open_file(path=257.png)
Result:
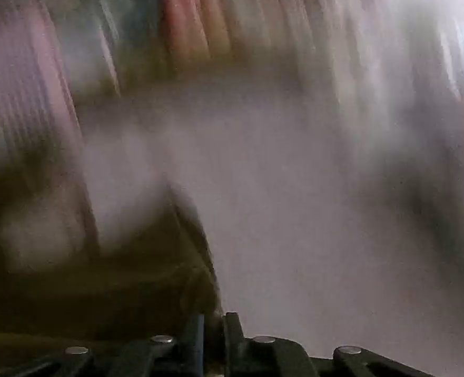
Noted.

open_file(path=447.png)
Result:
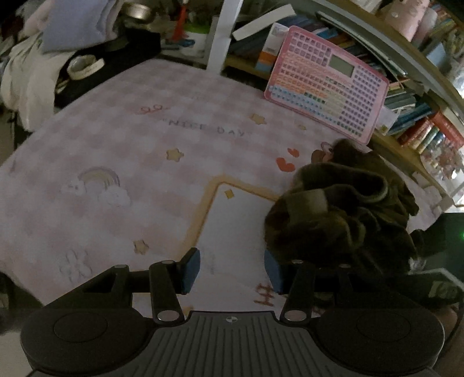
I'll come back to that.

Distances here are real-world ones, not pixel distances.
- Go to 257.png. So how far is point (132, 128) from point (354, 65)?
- 33.1 cm
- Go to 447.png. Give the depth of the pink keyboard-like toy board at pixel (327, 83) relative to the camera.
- 44.2 cm
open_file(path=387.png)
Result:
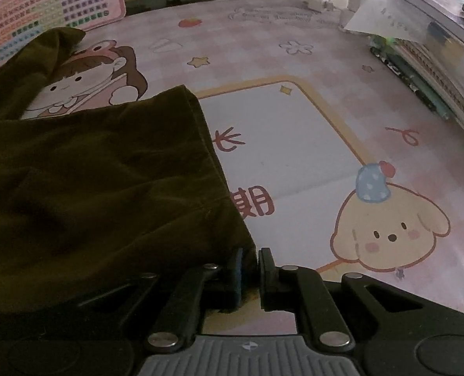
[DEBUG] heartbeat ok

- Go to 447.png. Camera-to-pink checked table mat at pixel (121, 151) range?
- 27.2 cm
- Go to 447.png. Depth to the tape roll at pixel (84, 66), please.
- 33.8 cm
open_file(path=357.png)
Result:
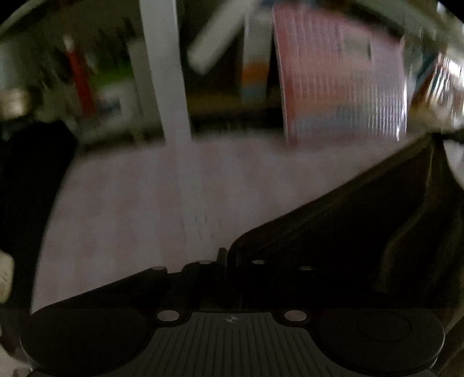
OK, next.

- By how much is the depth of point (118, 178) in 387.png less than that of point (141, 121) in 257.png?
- 38.2 cm
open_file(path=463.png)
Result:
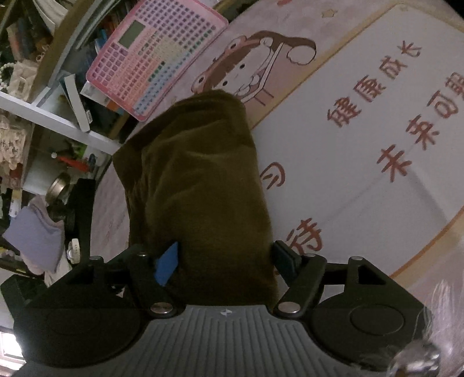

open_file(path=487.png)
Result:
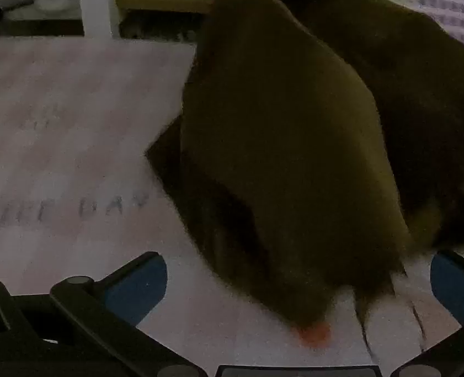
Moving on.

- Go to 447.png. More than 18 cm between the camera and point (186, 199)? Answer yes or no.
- yes
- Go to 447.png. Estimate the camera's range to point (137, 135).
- 29.7 cm
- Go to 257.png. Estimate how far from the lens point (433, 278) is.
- 30.9 cm
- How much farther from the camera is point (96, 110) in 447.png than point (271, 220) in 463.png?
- 13.5 cm
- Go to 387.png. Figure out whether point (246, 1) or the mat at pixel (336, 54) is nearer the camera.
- the mat at pixel (336, 54)
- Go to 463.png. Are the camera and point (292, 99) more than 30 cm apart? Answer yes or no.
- no
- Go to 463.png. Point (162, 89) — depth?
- 43.7 cm
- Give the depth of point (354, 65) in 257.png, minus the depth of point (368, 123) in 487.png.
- 35.6 cm
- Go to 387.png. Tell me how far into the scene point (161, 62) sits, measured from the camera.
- 32.0 cm
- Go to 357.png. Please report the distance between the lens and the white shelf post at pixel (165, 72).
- 22.7 cm
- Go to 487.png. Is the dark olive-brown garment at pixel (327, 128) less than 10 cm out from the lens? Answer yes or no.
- no
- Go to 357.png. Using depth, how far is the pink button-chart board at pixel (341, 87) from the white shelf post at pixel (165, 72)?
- 25.7 cm
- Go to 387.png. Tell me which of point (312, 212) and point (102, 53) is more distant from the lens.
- point (102, 53)
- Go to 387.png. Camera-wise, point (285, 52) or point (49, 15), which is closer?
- point (285, 52)
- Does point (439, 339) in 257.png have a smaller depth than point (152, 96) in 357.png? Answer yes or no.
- yes
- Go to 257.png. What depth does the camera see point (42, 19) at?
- 49.9 cm
